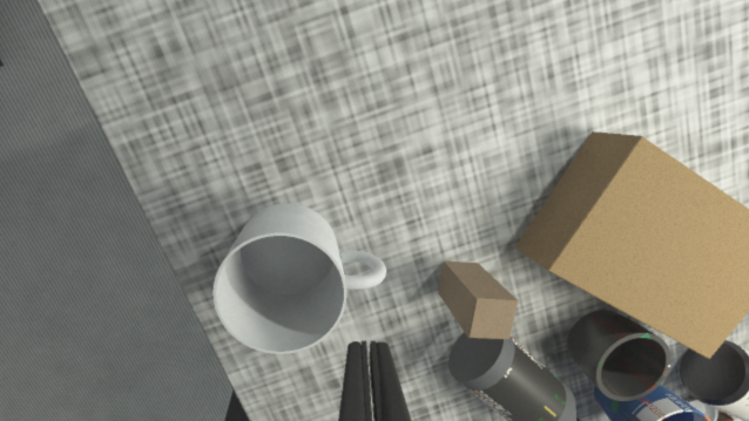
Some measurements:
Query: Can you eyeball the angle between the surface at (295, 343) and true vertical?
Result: ~1°
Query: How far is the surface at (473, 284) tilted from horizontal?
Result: ~90°
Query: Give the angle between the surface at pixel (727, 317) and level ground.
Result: ~0°
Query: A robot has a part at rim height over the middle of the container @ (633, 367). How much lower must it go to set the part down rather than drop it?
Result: ~4.8 cm
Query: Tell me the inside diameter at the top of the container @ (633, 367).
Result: ~6.2 cm
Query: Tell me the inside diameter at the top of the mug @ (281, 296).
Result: ~8.5 cm
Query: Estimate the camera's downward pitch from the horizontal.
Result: ~74°
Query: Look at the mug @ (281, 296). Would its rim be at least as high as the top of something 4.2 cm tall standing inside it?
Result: yep
